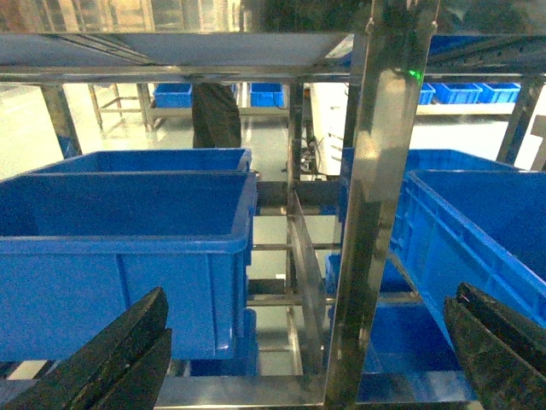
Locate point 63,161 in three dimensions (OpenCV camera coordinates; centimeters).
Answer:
(-53.3, -12.9, 84.8)

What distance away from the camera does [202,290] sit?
39.3 cm

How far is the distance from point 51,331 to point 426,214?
52.8 centimetres

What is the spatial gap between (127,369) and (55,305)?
39.9 cm

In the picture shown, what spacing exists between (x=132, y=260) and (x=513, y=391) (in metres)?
0.36

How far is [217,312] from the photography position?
0.41 meters

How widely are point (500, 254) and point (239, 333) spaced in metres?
0.31

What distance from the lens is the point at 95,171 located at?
0.97m

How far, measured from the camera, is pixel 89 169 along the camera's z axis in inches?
37.06

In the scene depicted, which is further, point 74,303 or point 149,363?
point 74,303

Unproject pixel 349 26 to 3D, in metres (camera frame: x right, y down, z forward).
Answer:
(0.038, -0.104, 0.191)

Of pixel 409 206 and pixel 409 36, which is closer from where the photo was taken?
pixel 409 36

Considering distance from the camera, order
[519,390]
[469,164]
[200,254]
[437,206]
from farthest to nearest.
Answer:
[469,164]
[437,206]
[200,254]
[519,390]

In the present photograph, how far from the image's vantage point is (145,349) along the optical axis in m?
0.09

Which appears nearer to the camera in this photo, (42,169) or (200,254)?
(200,254)

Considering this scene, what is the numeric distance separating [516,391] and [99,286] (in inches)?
15.89

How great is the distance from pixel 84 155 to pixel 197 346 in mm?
731

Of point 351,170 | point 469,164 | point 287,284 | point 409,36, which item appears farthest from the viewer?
point 287,284

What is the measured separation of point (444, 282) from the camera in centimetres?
47.4

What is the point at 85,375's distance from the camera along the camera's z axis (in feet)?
0.22

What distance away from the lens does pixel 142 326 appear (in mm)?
84

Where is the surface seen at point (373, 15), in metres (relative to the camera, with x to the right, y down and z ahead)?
(0.051, -0.109, 0.189)

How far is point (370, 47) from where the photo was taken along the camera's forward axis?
198 mm
